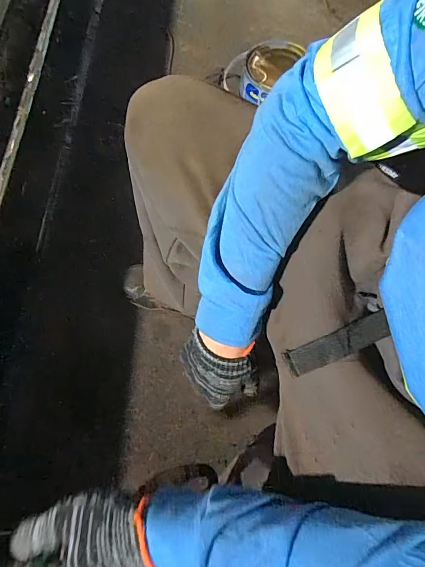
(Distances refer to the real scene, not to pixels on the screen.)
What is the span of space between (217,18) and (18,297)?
115.7cm

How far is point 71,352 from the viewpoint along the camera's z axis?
0.73 metres

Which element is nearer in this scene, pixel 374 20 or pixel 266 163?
pixel 374 20

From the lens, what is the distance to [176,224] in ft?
1.44

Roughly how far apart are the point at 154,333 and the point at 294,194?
0.55 metres

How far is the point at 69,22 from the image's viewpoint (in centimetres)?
76.1

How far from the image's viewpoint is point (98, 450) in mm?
699

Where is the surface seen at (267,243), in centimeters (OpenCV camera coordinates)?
(5.1, -3.9, 34.8)

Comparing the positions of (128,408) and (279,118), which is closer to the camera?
(279,118)

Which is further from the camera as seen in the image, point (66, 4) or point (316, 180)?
point (66, 4)

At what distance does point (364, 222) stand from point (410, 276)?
9.0cm

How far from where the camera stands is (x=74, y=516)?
0.970 feet

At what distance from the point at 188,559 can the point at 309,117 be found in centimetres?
35.1

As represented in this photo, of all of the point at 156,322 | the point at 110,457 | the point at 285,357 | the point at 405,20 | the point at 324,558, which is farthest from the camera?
the point at 156,322

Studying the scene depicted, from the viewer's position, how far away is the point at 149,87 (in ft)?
1.25

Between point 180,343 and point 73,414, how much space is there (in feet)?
0.85

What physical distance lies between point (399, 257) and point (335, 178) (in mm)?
91

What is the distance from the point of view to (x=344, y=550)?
0.27 metres

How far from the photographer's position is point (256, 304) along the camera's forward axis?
358 millimetres

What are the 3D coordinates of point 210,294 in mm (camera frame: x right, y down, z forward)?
(-3, 10, 364)

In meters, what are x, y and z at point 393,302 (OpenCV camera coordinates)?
(0.154, 0.015, 0.330)

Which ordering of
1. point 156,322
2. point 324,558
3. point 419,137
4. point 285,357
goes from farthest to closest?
point 156,322 → point 285,357 → point 419,137 → point 324,558

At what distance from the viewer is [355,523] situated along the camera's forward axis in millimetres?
285
